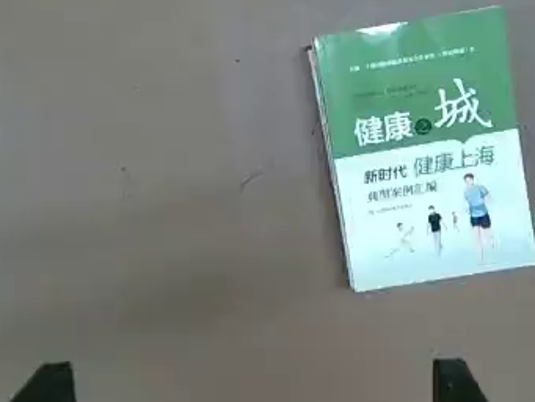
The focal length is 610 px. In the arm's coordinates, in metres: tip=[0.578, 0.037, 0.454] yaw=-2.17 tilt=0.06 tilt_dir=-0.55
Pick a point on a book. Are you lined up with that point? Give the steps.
Book: pixel (418, 109)
Where the gripper would land: (286, 181)
Gap right in the image ≈ 0.121 m
Gap up in the image ≈ 0.069 m
Image right, in the arm's axes = (cos(yaw), sin(yaw)) = (cos(-2.17), sin(-2.17)) = (-0.564, -0.826)
Image up, in the arm's axes = (-sin(yaw), cos(yaw)) = (0.826, -0.564)
Move = gap right × image right + gap up × image up = 0.121 × (-0.564, -0.826) + 0.069 × (0.826, -0.564) = (-0.011, -0.139) m
Target = tip + move = (0.578, 0.037) + (-0.011, -0.139) = (0.567, -0.102) m
Distance to move = √((-0.011)² + (-0.139)²) = 0.139 m
Lined up (within 0.02 m)? 0.139 ≥ 0.02, so no
